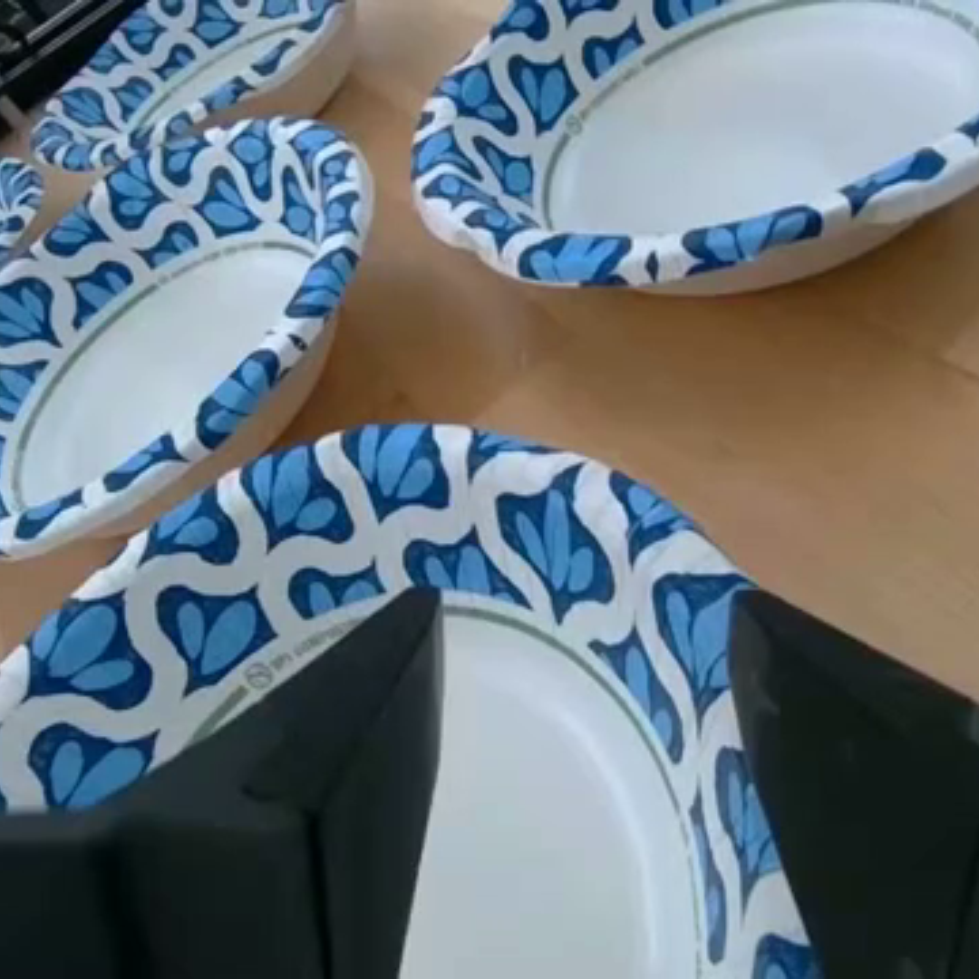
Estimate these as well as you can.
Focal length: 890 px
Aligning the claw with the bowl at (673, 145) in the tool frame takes 1.4 inches right and 2.4 inches up.
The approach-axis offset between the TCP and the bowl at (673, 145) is 7.9 inches.
